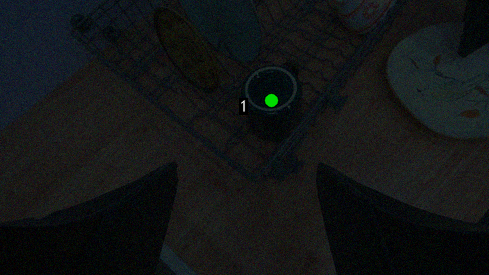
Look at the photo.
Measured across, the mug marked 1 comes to 0.081 m.
